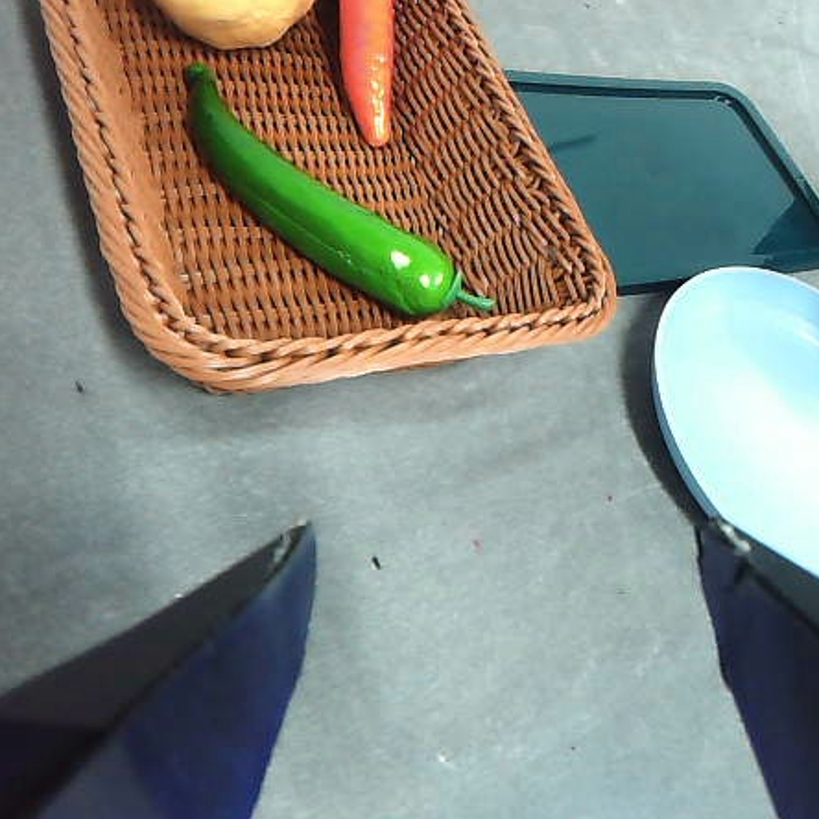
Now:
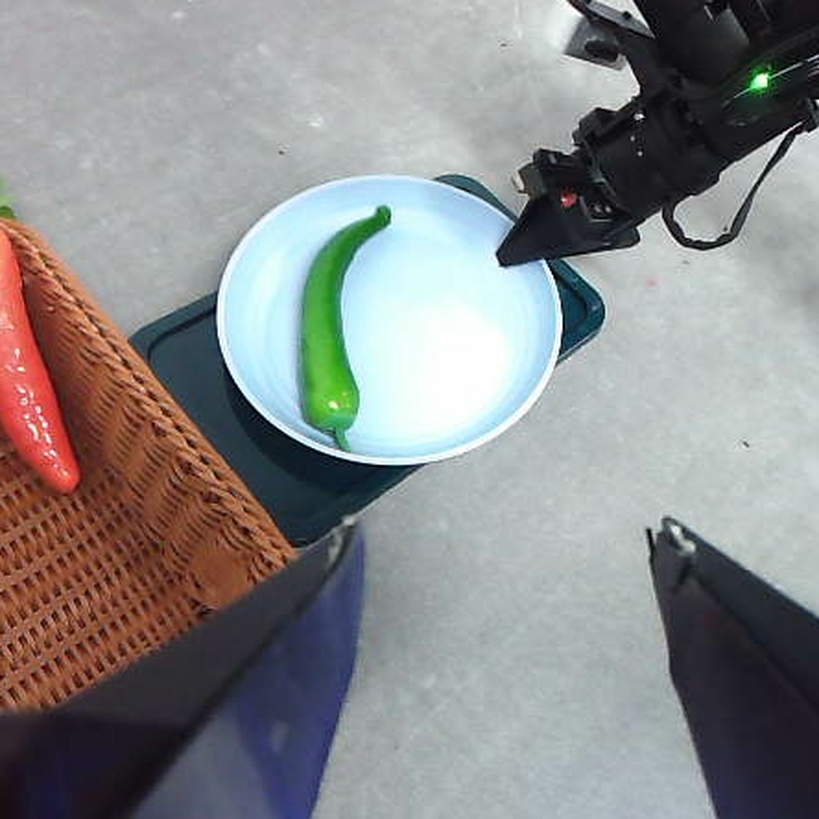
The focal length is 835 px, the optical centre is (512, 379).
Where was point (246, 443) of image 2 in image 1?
hidden
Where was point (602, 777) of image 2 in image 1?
hidden
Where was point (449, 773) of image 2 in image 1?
[653, 545]
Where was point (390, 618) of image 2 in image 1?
[620, 394]
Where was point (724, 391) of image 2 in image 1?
out of view
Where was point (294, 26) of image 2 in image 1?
out of view
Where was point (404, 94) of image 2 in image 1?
[696, 17]
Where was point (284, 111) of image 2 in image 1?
out of view
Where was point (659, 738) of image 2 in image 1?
out of view
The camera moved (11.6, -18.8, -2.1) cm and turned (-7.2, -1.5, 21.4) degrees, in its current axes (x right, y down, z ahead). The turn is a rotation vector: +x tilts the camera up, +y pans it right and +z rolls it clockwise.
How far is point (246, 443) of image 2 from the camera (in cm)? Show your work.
In image 1: hidden, so can't triangulate
Estimated depth: about 46.1 cm
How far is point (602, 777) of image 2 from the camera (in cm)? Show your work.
In image 1: hidden, so can't triangulate
Estimated depth: about 40.8 cm
